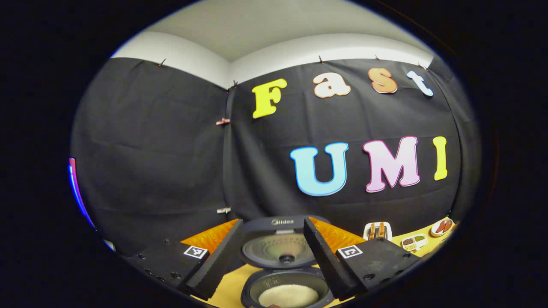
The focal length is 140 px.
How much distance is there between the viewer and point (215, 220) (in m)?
0.780

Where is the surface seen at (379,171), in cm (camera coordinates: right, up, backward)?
(51.9, -8.6, -52.5)

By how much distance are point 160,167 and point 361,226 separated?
1.136m

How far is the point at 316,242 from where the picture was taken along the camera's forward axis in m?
0.091

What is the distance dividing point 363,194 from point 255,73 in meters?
1.535

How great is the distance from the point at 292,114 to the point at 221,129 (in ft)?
1.900

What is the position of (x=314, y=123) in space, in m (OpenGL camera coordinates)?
(0.239, 0.217, -0.754)

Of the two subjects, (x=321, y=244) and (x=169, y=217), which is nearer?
(x=321, y=244)

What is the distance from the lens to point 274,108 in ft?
3.040

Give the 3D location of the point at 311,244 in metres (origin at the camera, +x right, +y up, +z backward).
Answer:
(0.037, -0.097, -0.104)

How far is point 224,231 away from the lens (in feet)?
0.346

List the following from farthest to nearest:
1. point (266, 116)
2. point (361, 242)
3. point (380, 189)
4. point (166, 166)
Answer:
point (266, 116) > point (166, 166) > point (380, 189) > point (361, 242)

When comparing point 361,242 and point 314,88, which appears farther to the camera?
point 314,88

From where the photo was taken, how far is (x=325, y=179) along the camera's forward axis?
0.669m

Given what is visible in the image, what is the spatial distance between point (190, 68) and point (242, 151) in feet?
3.740

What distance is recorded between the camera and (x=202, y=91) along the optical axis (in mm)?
908

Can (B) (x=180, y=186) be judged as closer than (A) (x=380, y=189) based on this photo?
No

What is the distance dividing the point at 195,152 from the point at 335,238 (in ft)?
2.980

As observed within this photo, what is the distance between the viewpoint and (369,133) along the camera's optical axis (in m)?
0.566

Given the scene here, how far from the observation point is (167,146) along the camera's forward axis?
61.5cm

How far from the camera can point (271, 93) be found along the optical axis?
961 millimetres

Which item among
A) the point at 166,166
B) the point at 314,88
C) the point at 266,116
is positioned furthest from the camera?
the point at 266,116

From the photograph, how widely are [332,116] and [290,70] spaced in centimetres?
66.0
